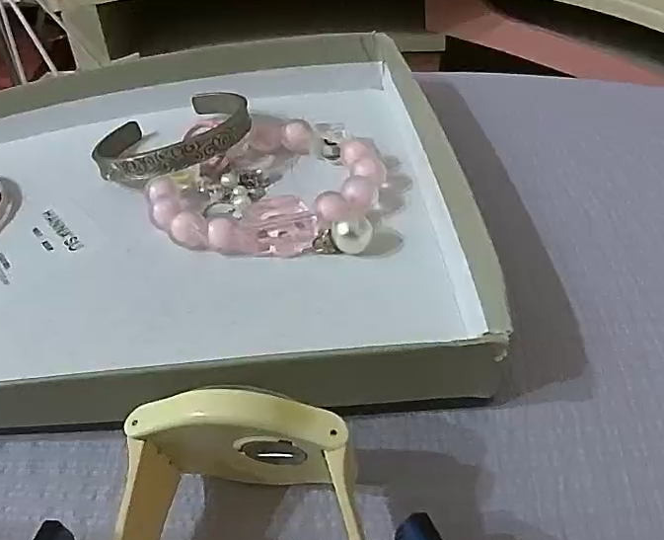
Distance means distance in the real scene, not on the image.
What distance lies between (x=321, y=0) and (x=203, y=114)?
17.99 inches

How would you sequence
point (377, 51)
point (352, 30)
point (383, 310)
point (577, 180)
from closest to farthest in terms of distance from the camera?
point (383, 310), point (577, 180), point (377, 51), point (352, 30)

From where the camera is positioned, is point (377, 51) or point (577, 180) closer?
point (577, 180)

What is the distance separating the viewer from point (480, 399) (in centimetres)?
15.6

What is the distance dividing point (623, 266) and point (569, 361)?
0.170 ft

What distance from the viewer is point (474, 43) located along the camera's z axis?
0.600m

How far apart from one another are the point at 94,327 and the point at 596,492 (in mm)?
153

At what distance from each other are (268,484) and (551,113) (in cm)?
22.0

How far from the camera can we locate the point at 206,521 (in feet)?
0.433

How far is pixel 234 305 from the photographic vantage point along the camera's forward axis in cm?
18.4

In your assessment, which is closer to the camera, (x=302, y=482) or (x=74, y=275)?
(x=302, y=482)

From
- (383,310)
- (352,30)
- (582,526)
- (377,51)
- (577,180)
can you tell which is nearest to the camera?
(582,526)

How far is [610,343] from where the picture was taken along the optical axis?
0.170m

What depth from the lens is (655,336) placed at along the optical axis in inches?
6.74

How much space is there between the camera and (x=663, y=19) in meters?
0.461

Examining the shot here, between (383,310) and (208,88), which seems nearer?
(383,310)

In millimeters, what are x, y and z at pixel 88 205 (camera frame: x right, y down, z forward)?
(-95, -28, 227)

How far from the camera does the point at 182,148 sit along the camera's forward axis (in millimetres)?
222

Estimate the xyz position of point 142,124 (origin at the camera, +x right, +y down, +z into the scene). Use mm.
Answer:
(-86, -70, 272)

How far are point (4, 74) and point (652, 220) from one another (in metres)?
0.590

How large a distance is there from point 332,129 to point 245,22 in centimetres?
45.9

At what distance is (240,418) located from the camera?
111mm

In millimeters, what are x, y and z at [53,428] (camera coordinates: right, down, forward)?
(-77, 43, 152)
